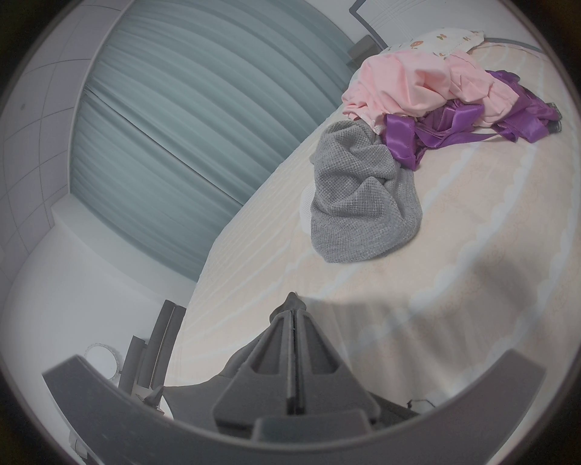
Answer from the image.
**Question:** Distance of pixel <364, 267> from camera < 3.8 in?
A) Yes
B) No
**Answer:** B

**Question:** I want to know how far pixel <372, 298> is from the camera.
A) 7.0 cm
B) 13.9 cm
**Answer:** B

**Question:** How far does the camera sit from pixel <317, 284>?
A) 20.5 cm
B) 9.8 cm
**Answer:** A

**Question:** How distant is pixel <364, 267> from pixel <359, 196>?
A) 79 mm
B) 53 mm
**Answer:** A

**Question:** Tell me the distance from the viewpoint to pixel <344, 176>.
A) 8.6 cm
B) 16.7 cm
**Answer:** B

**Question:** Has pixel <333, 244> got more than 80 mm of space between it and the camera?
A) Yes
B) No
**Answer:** A

